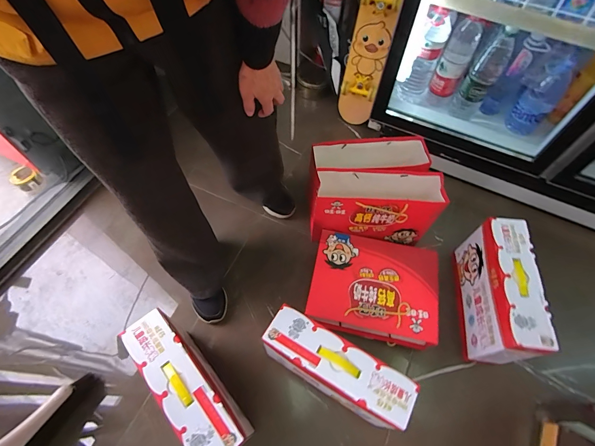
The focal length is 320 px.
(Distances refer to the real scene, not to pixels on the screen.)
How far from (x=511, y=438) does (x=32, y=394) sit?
4.783ft

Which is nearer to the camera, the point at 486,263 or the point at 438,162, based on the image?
the point at 486,263

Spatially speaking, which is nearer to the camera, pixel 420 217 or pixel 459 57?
pixel 420 217

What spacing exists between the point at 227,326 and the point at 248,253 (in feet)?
0.788

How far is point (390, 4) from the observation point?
1.000 meters

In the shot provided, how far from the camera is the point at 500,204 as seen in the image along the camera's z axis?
3.906 feet

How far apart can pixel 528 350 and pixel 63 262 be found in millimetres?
1279

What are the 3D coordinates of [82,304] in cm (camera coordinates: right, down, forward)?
(-63.5, 24.1, 94.0)

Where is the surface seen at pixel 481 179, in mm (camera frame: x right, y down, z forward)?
(655, -153, 1134)

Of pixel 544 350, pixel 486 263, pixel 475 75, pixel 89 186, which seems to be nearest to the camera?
pixel 544 350

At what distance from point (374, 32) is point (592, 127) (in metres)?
0.705

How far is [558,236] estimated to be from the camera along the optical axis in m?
1.100

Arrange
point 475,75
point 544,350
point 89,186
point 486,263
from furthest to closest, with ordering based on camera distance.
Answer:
point 89,186, point 475,75, point 486,263, point 544,350

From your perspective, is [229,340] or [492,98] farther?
[492,98]

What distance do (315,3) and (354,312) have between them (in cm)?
118.2

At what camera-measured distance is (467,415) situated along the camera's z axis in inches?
32.45

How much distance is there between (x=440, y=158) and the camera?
1.136 metres

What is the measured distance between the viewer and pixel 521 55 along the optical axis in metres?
0.969

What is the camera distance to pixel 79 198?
1103 mm

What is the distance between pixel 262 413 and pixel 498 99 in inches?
49.92

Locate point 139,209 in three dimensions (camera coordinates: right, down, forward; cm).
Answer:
(-29.3, -2.6, 58.9)

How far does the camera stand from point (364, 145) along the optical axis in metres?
0.977

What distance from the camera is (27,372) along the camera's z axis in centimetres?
114.4
